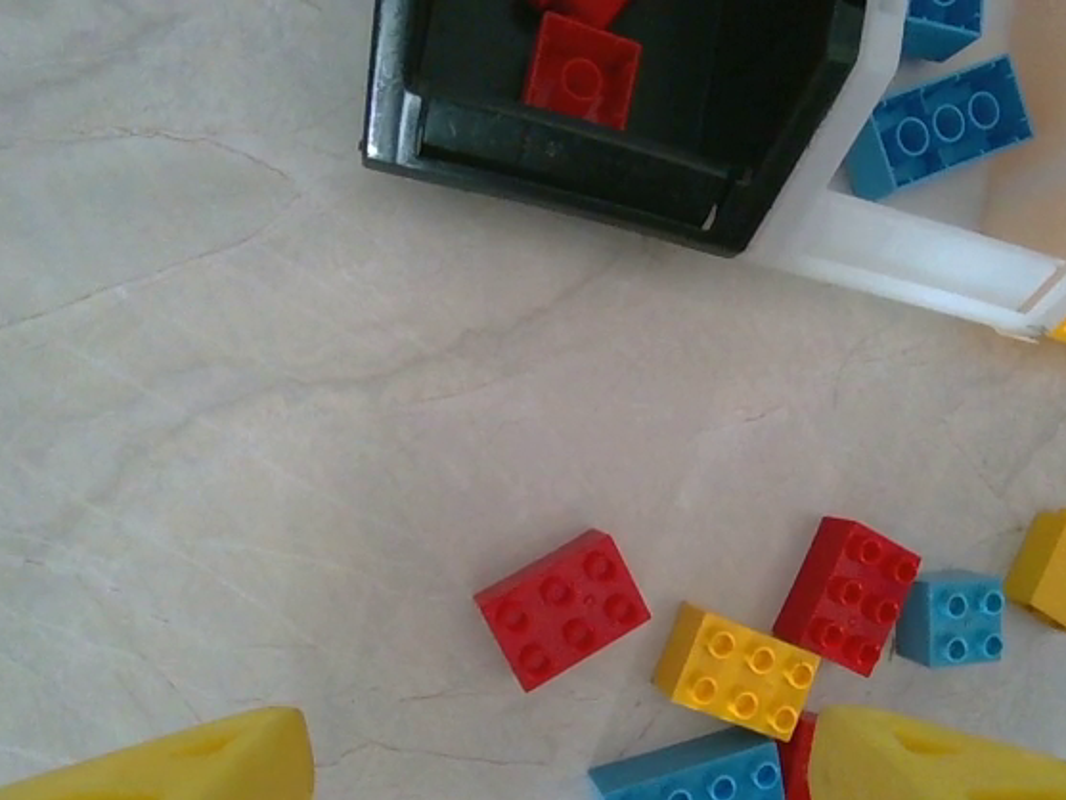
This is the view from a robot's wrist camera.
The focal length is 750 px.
### A scanner reads this picture one horizontal line at a time, beginning with the bottom line. Which of the blue brick at 705,795 or the yellow brick at 722,668 does it reach first?
the blue brick

### For someone behind the camera facing the same way, is the blue brick at 705,795 on their left-hand side?
no

